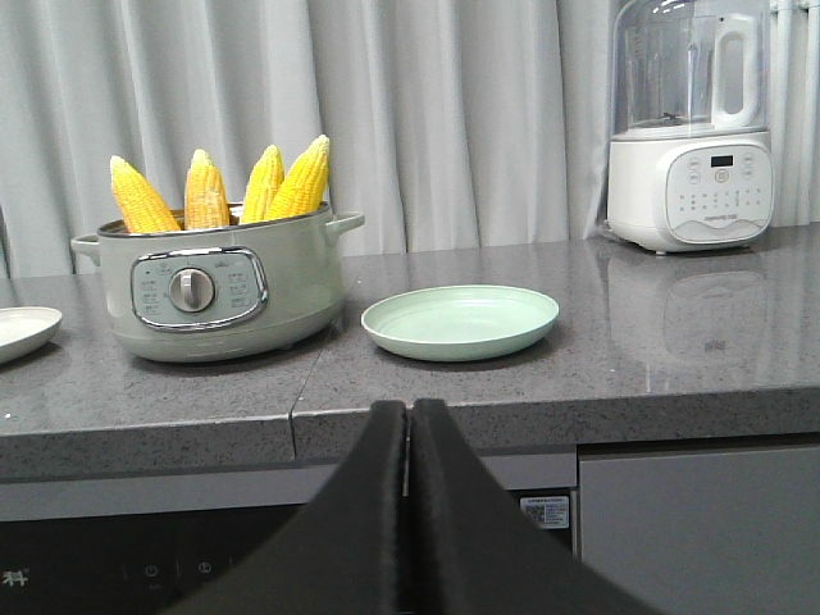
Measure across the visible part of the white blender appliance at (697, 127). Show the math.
Physical span ≈ 23.8 cm
Edges: (610, 127), (768, 127)
Span in the image = 768 − 610 = 158 px
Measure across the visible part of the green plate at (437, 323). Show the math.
Physical span ≈ 19.1 cm
Edges: (360, 323), (555, 323)
Span in the image = 555 − 360 = 195 px
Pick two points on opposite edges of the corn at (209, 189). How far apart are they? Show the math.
Physical span ≈ 4.5 cm
Edges: (185, 189), (224, 189)
Span in the image = 224 − 185 = 39 px
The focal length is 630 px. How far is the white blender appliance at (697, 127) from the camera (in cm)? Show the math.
Distance = focal length × physical span / span in the image = 630 × 23.8 / 158 = 94.9 cm
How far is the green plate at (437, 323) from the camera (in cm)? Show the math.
Distance = focal length × physical span / span in the image = 630 × 19.1 / 195 = 61.7 cm
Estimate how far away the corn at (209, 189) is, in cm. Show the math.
Distance = focal length × physical span / span in the image = 630 × 4.5 / 39 = 72.7 cm
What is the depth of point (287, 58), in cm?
105.1
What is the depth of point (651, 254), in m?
0.959
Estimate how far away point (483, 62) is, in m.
1.063
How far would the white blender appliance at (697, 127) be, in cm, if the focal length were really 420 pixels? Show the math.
Distance = focal length × physical span / span in the image = 420 × 23.8 / 158 = 63.3 cm
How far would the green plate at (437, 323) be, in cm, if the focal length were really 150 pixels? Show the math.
Distance = focal length × physical span / span in the image = 150 × 19.1 / 195 = 14.7 cm
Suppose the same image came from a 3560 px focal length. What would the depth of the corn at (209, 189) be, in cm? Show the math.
Distance = focal length × physical span / span in the image = 3560 × 4.5 / 39 = 410.8 cm
